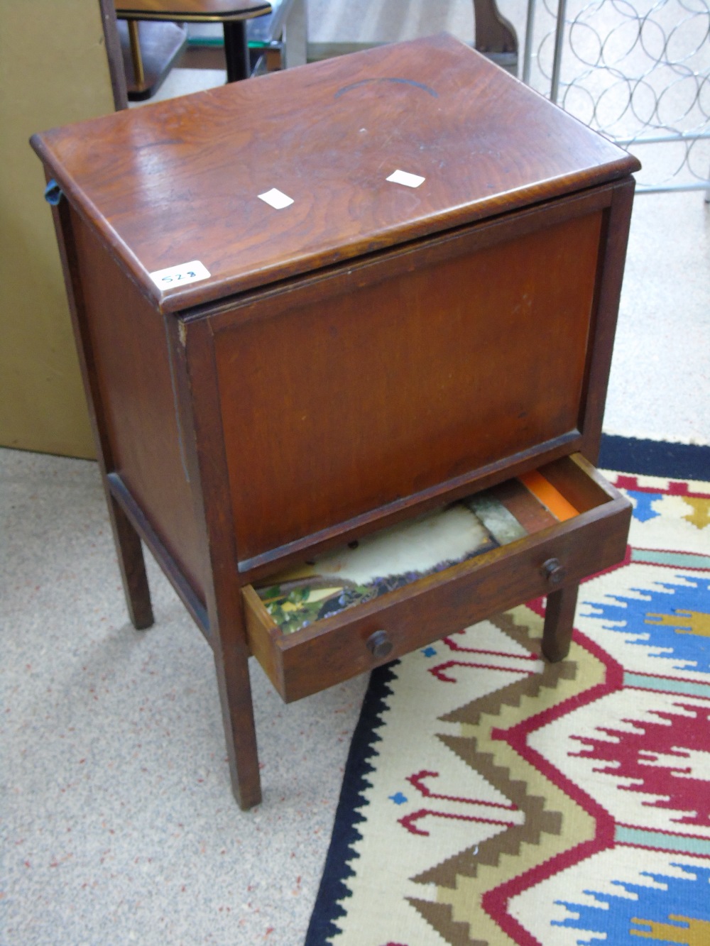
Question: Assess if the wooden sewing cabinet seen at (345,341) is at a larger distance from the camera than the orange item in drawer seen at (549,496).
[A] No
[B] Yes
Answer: [A]

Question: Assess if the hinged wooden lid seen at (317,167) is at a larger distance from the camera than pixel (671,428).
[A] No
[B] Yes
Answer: [A]

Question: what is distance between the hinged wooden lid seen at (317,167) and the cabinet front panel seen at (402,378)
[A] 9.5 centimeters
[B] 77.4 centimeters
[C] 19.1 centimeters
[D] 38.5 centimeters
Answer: [C]

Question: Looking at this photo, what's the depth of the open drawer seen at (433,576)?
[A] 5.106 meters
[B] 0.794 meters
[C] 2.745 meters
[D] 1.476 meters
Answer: [D]

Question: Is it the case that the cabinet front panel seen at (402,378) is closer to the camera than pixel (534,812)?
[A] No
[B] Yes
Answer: [B]

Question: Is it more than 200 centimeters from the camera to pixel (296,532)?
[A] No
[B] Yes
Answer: [A]

